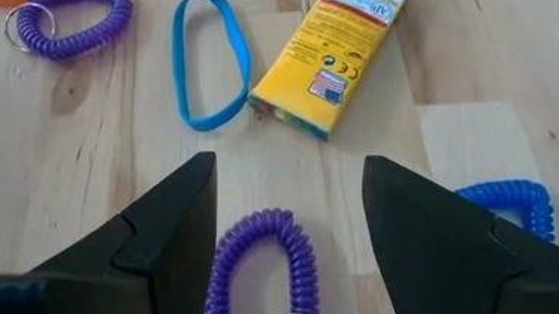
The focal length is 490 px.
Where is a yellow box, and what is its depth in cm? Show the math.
Pixel: (332, 47)
Opposite edges: (299, 23), (369, 63)
Span in the image = √((369 - 299)² + (63 - 23)²) = 81 px
Actual span ≈ 3.6 cm
Distance = focal length · actual span / span in the image = 490 · 3.6 / 81 = 21.8 cm
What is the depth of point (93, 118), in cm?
21.4
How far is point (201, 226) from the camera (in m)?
0.08
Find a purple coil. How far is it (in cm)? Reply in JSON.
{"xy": [265, 272], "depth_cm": 17.9}
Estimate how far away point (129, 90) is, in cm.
22.2
